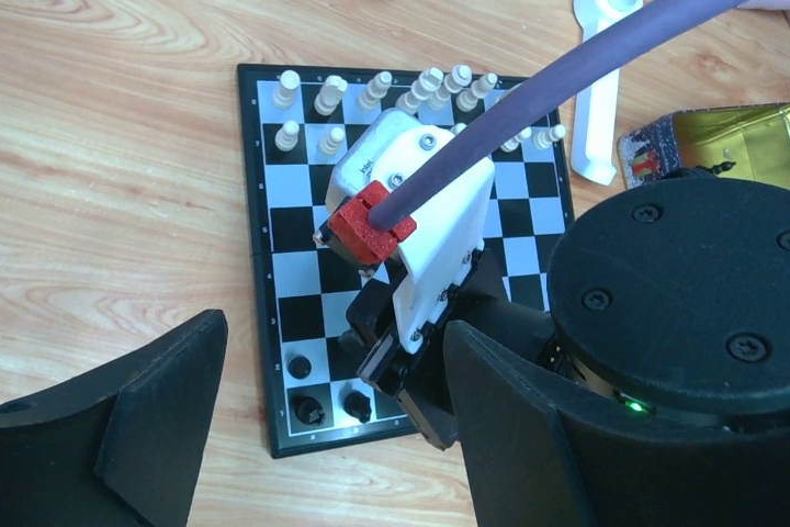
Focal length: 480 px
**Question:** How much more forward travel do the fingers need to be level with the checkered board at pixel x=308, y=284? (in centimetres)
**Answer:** 12.8cm

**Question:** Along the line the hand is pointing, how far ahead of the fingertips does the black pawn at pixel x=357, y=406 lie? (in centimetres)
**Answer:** 5.5cm

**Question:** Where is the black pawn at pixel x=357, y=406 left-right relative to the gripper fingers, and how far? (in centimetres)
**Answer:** right by 1.5cm

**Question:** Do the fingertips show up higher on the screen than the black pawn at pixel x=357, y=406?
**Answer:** yes

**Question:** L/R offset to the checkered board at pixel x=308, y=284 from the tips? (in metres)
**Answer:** left by 0.021m

